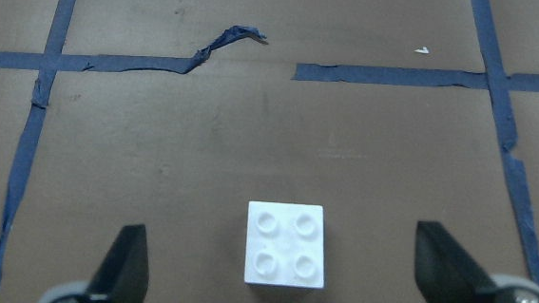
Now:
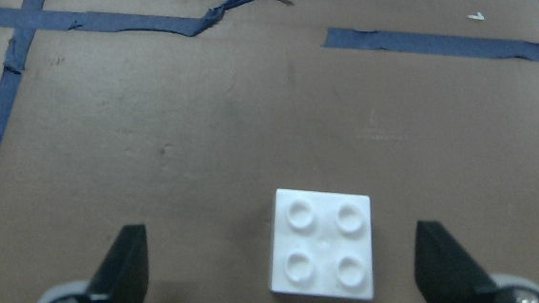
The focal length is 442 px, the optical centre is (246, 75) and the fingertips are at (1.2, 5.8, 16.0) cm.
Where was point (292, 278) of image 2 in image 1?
[260, 272]
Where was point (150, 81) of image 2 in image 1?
[150, 112]
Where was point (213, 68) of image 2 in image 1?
[201, 101]
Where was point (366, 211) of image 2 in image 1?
[319, 218]
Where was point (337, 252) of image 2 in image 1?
[296, 251]
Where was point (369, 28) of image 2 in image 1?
[331, 63]
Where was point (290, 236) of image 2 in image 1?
[259, 239]
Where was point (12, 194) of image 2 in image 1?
[41, 208]
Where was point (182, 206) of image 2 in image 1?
[176, 216]
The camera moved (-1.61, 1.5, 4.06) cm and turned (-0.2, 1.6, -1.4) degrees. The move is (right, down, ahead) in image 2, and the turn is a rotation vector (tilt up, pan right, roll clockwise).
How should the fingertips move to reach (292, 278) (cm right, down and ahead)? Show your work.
Match in image 1: (260, 272)
Lens distortion: small
With the camera's turn undone = (260, 272) rotated by (0.2, -1.6, 1.4) degrees = (243, 270)
Parallax in x = 243 - 292 = -49 px
Pixels from centre = 243 - 246 = -3 px
Depth = (focal length * move right - pixels from centre * move ahead) / parallax = (442 * (-1.61) - (-3) * 4.06) / (-49) = (-711.62 - (-12.18)) / (-49) = -699.44 / (-49) = 14.3 cm
Right of the camera = (x - centre x) * depth / focal length = (292 - 246) * 14.3 / 442 = 1.5 cm
Down from the camera = (y - centre y) * depth / focal length = (278 - 75) * 14.3 / 442 = 6.6 cm
Offset = (right, down, depth) - fingertips = (1.5, 6.6, 14.3) - (1.2, 5.8, 16.0) = (0.3, 0.8, -1.7) cm
Between the fingers? yes
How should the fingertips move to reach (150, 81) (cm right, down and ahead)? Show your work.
Match in image 1: (150, 112)
Lens distortion: small
With the camera's turn undone = (150, 112) rotated by (0.2, -1.6, 1.4) degrees = (136, 108)
Parallax in y = 108 - 81 = 27 px
Pixels from centre = 108 - 75 = 33 px
Depth = (focal length * move down - pixels from centre * move ahead) / parallax = (442 * 1.5 - 33 * 4.06) / 27 = (663 - 133.98) / 27 = 529.02 / 27 = 19.6 cm
Right of the camera = (x - centre x) * depth / focal length = (150 - 246) * 19.6 / 442 = -4.3 cm
Down from the camera = (y - centre y) * depth / focal length = (81 - 75) * 19.6 / 442 = 0.3 cm
Offset = (right, down, depth) - fingertips = (-4.3, 0.3, 19.6) - (1.2, 5.8, 16.0) = (-5.5, -5.5, 3.6) cm
Between the fingers? no
